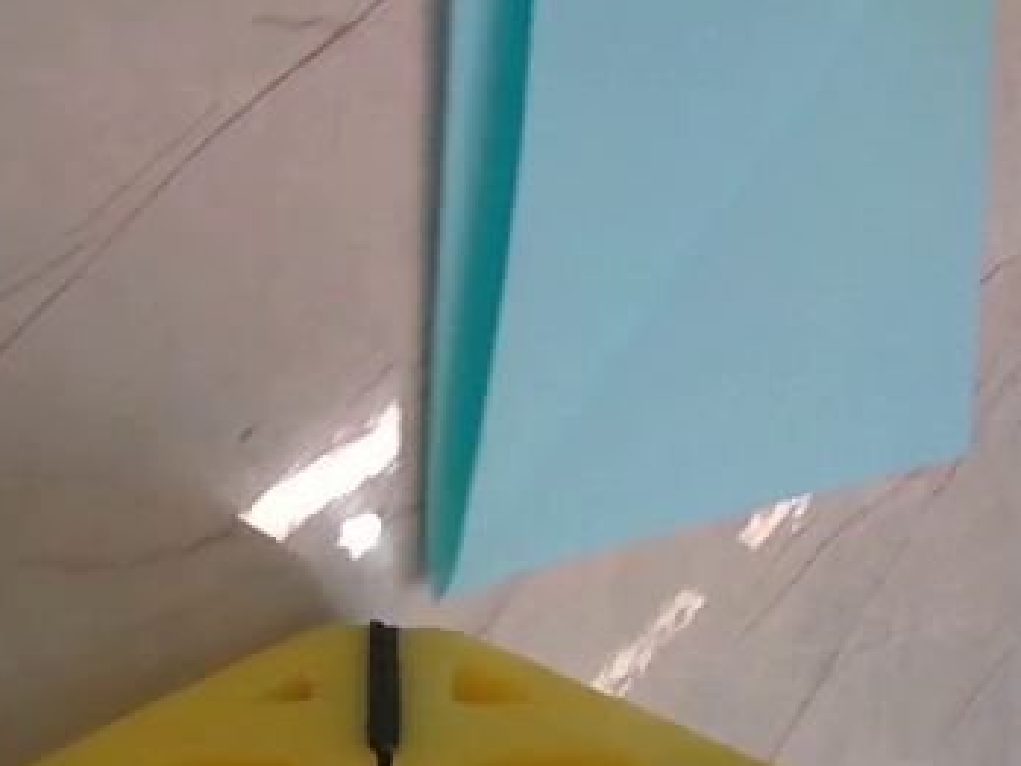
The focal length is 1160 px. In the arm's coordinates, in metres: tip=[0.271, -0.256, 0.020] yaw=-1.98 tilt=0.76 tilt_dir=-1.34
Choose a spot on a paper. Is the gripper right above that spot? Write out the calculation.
Paper: at (723, 36)
Where the gripper would land: (358, 680)
Gap right in the image: about 0.044 m
Gap up in the image: about 0.057 m
Image right, in the arm's axes = (cos(yaw), sin(yaw)) = (cos(-1.98), sin(-1.98)) = (-0.398, -0.917)
Image up, in the arm's axes = (-sin(yaw), cos(yaw)) = (0.917, -0.398)
Move = gap right * image right + gap up * image up = 0.044 * (-0.398, -0.917) + 0.057 * (0.917, -0.398) = (0.035, -0.063) m
Target = tip + move = (0.271, -0.256) + (0.035, -0.063) = (0.306, -0.319) m
Distance to move = sqrt(0.035^2 + (-0.063)^2) = 0.072 m
Lined up (within 0.02 m)? 0.072 >= 0.02, so no
